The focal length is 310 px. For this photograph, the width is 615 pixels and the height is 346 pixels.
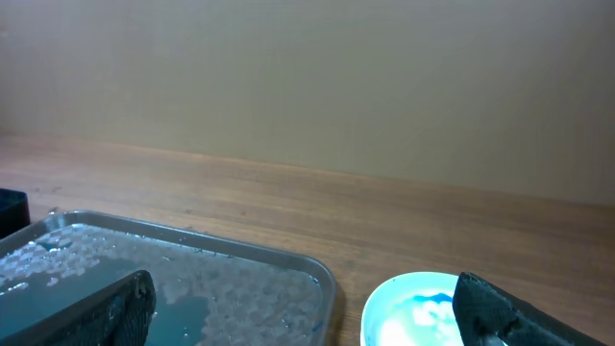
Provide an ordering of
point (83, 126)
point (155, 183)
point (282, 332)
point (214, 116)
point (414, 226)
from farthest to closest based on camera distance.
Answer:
point (83, 126) → point (214, 116) → point (155, 183) → point (414, 226) → point (282, 332)

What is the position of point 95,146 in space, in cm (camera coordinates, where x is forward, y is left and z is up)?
(71.5, 48.3, 5.8)

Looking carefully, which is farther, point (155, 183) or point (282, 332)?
point (155, 183)

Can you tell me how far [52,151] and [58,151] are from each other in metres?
0.012

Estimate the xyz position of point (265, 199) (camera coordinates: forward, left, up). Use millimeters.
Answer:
(524, 65, -46)

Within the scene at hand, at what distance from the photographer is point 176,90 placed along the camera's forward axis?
0.646 meters

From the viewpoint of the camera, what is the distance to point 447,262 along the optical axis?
392 millimetres

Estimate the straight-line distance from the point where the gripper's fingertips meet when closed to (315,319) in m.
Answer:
0.238

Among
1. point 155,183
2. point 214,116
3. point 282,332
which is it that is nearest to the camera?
point 282,332

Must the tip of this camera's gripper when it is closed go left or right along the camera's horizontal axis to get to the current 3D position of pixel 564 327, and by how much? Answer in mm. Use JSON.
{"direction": "right", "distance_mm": 53}

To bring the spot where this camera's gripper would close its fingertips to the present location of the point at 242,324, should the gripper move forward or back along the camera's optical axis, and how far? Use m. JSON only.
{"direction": "forward", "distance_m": 0.202}

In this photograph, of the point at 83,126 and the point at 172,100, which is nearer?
the point at 172,100

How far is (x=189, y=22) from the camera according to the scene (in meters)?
0.581

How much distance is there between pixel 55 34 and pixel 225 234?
61.3 centimetres

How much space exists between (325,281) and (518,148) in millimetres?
429

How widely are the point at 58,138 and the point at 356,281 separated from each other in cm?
79.6

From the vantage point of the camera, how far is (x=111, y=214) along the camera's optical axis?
46.5 cm

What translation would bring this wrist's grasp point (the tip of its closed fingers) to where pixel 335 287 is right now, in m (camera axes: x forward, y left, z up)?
(0.230, -0.033, -0.086)

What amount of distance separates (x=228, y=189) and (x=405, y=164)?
33.3 centimetres

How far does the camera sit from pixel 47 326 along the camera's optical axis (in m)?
0.061

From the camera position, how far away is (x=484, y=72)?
0.502 m

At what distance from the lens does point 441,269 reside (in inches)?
14.99

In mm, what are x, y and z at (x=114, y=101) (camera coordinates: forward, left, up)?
(693, 425, 158)

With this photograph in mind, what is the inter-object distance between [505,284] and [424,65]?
0.348m

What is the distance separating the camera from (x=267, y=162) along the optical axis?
66.1 cm

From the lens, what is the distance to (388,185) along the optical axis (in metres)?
0.589

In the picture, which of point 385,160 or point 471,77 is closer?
point 471,77
